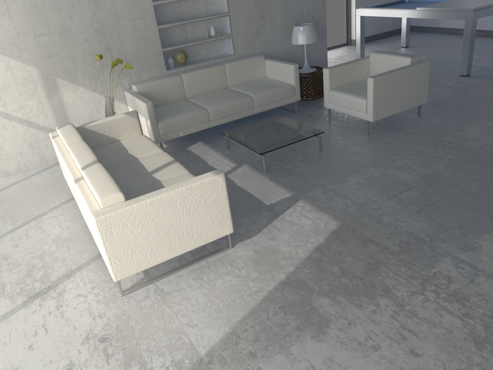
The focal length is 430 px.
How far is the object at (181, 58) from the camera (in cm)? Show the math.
Opposite edges: (181, 50), (181, 65)
Actual size ≈ 18.3 cm
Size in the image = 65 - 50 = 15 px
Depth = focal length × actual size / size in the image = 430 × 18.3 / 15 = 524.6 cm
